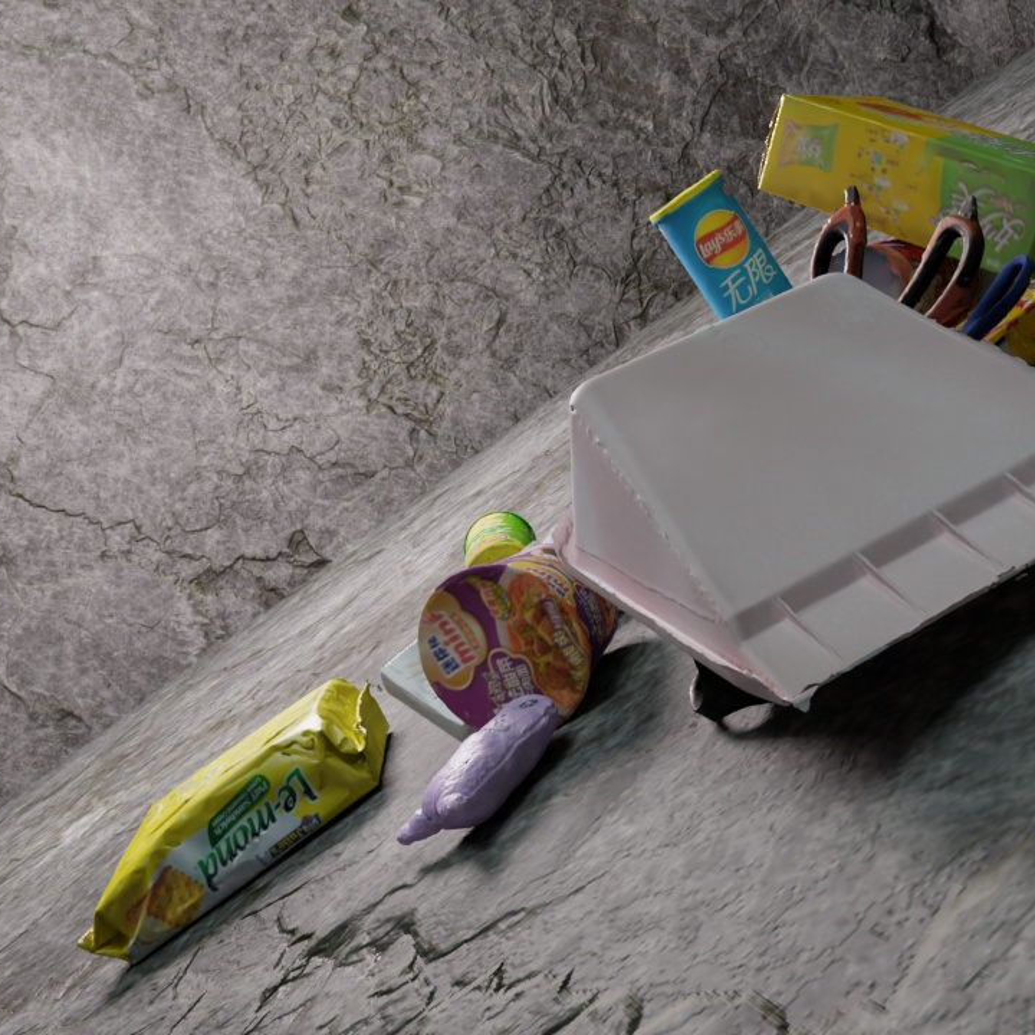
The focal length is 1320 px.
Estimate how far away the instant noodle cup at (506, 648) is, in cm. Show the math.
Opposite edges: (416, 634), (614, 634)
Real size across the view ≈ 12.3 cm
Size in the image = 614 − 416 = 198 px
Depth = focal length × real size / size in the image = 1320 × 12.3 / 198 = 82.0 cm
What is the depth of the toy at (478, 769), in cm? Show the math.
Opposite edges: (539, 694), (406, 845)
Real size across the view ≈ 11.1 cm
Size in the image = √((539 − 406)² + (845 − 694)²) = 201 px
Depth = focal length × real size / size in the image = 1320 × 11.1 / 201 = 72.9 cm
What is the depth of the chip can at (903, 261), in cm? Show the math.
Opposite edges: (830, 261), (980, 297)
Real size across the view ≈ 11.1 cm
Size in the image = √((980 − 830)² + (297 − 261)²) = 154 px
Depth = focal length × real size / size in the image = 1320 × 11.1 / 154 = 95.1 cm
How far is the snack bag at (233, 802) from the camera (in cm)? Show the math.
Opposite edges: (77, 942), (386, 718)
Real size across the view ≈ 28.2 cm
Size in the image = √((386 − 77)² + (942 − 718)²) = 382 px
Depth = focal length × real size / size in the image = 1320 × 28.2 / 382 = 97.4 cm
